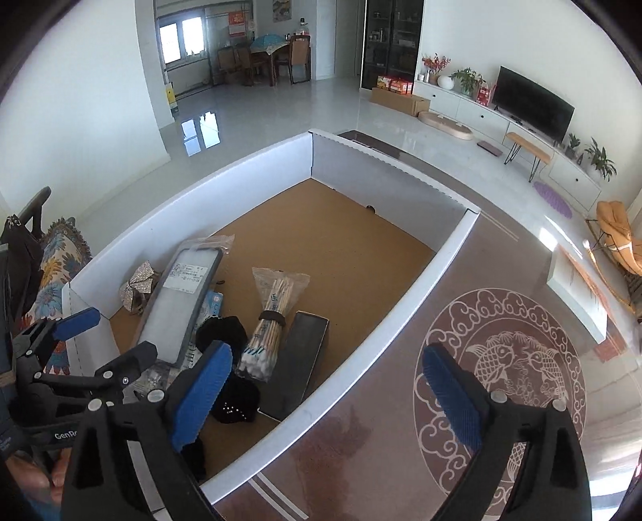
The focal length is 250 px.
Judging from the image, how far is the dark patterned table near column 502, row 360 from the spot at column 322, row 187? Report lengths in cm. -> 41.6 centimetres
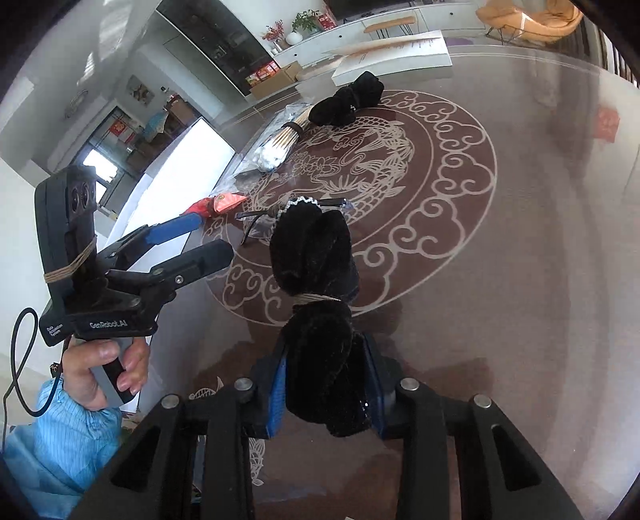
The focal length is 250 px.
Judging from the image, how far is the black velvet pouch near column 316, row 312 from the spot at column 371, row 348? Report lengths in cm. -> 2.8 centimetres
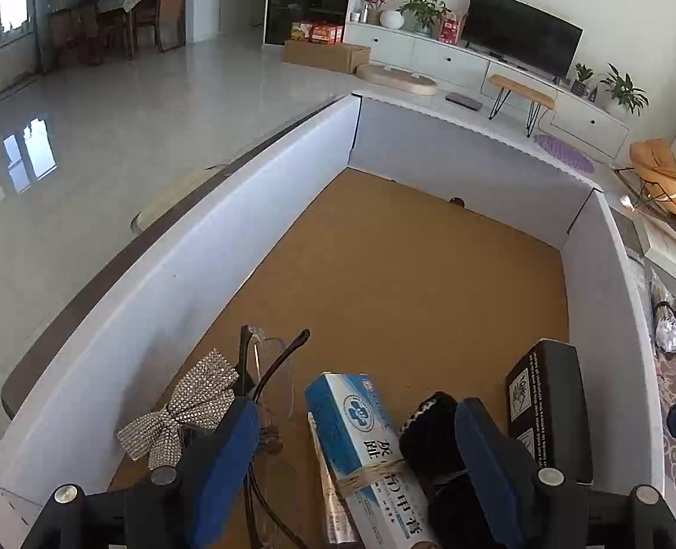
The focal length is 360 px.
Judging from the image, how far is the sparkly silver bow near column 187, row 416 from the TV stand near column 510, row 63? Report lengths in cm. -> 308.5 centimetres
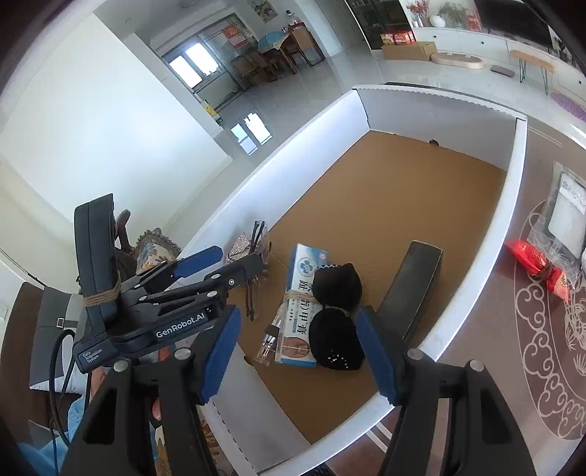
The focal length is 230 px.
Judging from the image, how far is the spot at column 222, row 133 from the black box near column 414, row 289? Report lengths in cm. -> 339.9 centimetres
